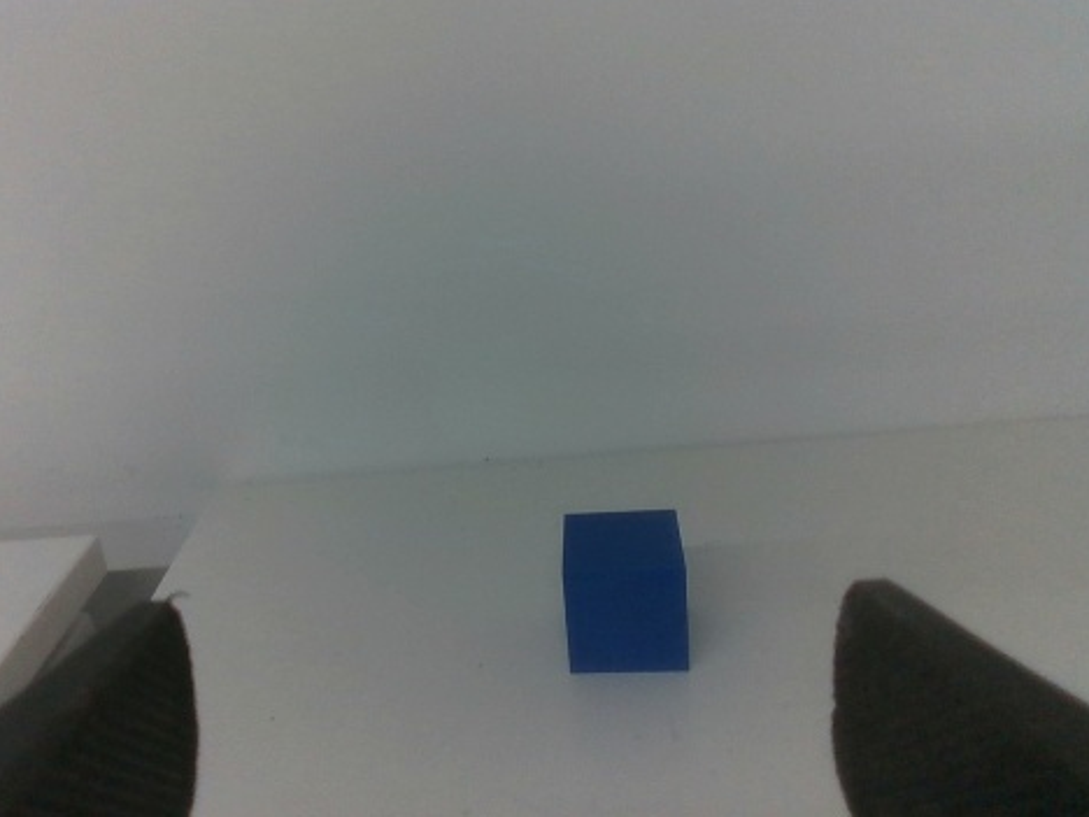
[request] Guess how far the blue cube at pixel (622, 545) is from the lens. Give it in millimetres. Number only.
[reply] 445
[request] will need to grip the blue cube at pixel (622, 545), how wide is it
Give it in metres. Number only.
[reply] 0.049
